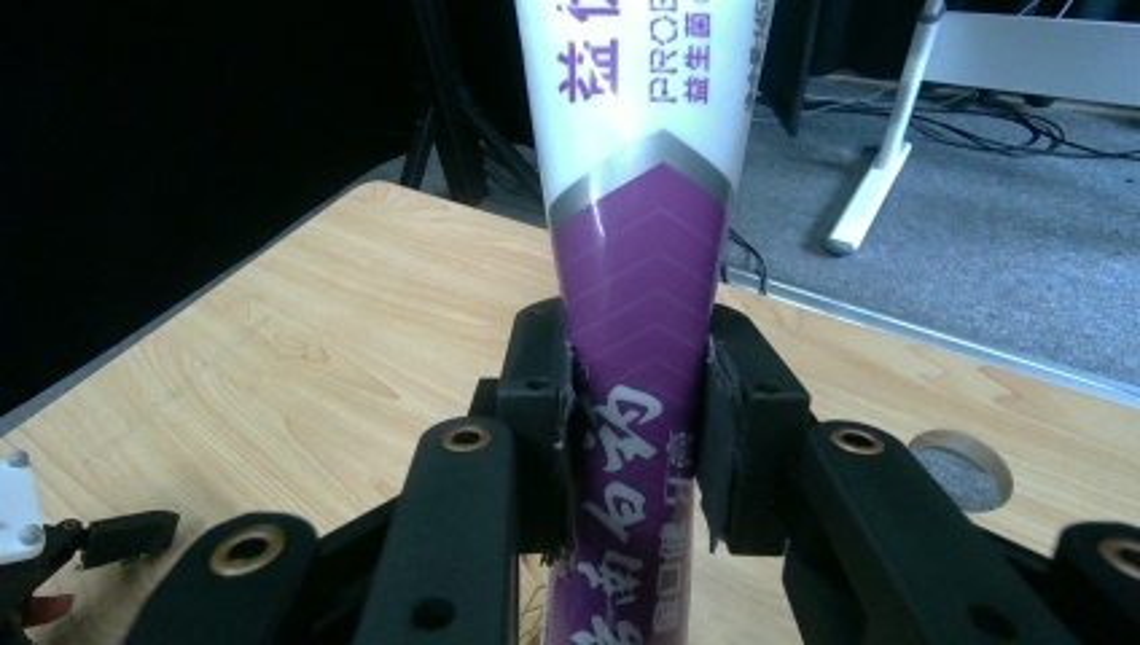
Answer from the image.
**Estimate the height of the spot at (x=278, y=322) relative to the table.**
0.000 m.

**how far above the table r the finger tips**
0.215 m.

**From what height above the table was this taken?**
0.301 m.

